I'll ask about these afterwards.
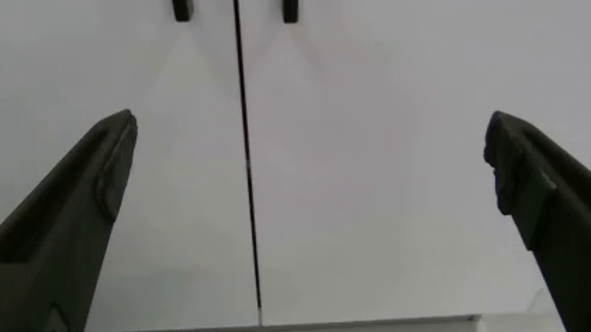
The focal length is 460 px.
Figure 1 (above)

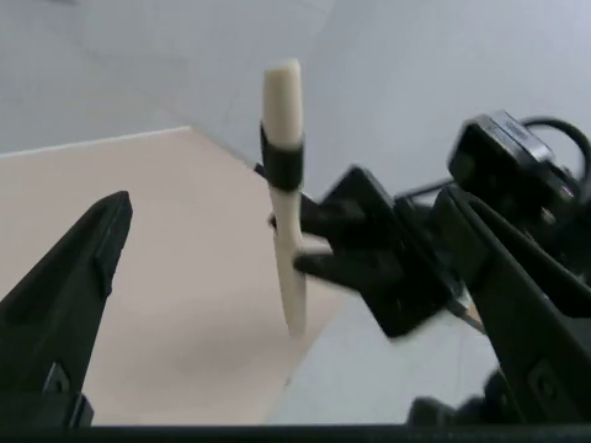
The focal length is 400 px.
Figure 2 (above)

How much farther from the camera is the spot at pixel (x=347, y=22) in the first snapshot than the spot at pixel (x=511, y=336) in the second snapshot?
255 millimeters.

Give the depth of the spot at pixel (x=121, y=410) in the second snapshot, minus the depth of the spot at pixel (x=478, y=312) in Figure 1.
-184 millimeters.

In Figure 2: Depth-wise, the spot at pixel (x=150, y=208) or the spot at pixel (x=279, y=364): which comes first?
The spot at pixel (x=279, y=364).

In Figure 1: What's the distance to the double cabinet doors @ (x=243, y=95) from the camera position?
Approx. 397 millimeters.

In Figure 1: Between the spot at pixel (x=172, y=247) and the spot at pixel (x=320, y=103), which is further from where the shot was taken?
The spot at pixel (x=172, y=247).

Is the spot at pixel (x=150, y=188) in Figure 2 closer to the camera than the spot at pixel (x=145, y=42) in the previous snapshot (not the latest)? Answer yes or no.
No.

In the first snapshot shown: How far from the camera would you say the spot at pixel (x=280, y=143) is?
Approx. 422 millimeters.

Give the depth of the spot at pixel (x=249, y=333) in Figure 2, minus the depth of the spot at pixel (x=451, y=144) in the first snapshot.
182 millimeters.

